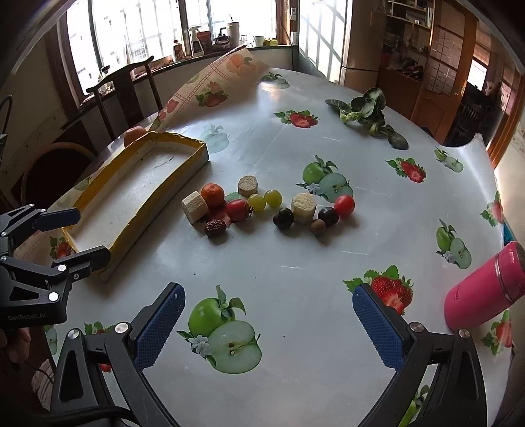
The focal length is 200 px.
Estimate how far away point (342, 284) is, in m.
0.218
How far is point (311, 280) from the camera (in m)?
0.225
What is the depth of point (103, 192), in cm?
30.4
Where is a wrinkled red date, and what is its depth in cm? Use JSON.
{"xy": [216, 227], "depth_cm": 25.8}
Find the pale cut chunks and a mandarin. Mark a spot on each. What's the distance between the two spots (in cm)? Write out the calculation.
Pale cut chunks: at (195, 208), depth ≈ 26.2 cm
Mandarin: at (213, 194), depth ≈ 27.8 cm
Gap across the image ≈ 2.9 cm
Depth gap = 27.8 - 26.2 = 1.6 cm
Total distance = sqrt(gap across the image^2 + depth gap^2) = sqrt(2.9^2 + 1.6^2) = 3.3 cm
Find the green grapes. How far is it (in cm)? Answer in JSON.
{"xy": [273, 198], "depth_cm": 28.3}
